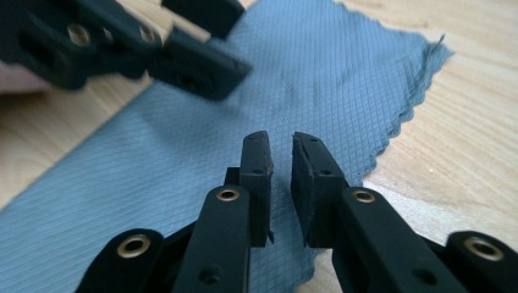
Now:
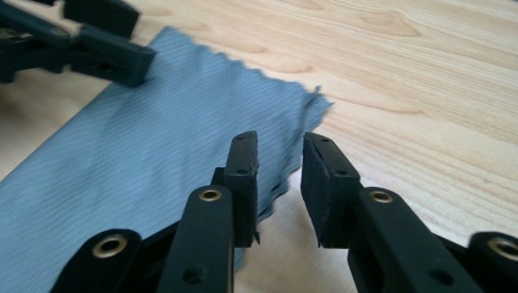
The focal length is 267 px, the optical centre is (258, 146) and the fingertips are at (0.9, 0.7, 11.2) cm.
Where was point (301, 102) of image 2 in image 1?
[422, 50]
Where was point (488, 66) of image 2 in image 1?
out of view
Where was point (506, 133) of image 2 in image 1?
out of view
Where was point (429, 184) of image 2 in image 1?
out of view
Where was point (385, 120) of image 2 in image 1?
[504, 74]
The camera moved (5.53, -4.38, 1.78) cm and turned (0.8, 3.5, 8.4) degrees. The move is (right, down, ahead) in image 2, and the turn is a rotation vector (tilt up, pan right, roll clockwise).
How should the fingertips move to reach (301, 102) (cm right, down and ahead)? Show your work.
Same point in image 1: (422, 50)
Lens distortion: small
Corrected for the turn = (422, 50) rotated by (-0.8, -3.5, -8.4) degrees = (385, 36)
Parallax in x = 385 - 301 = 84 px
Pixels from centre = 385 - 258 = 127 px
Depth = (focal length × move right - pixels from centre × move ahead) / parallax = (267 × 5.53 - 127 × 1.78) / 84 = (1476.51 - 226.06) / 84 = 1250.45 / 84 = 14.9 cm
Right of the camera = (x - centre x) × depth / focal length = (301 - 258) × 14.9 / 267 = 2.4 cm
Down from the camera = (y - centre y) × depth / focal length = (102 - 146) × 14.9 / 267 = -2.5 cm
Offset = (right, down, depth) - fingertips = (2.4, -2.5, 14.9) - (0.9, 0.7, 11.2) = (1.5, -3.2, 3.7) cm
If I closed now, would that point be between the fingertips? no
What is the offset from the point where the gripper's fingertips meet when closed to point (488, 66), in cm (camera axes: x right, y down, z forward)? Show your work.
Same point in image 1: out of view, so can't triangulate
Depth by eye ≈ 15.4 cm
Right of the camera ≈ 13.4 cm
Down from the camera ≈ -4.7 cm
Offset = (right, down, depth) - fingertips = (13.4, -4.7, 15.4) - (0.9, 0.7, 11.2) = (12.5, -5.4, 4.2) cm
If I closed now, would that point be between the fingertips? no
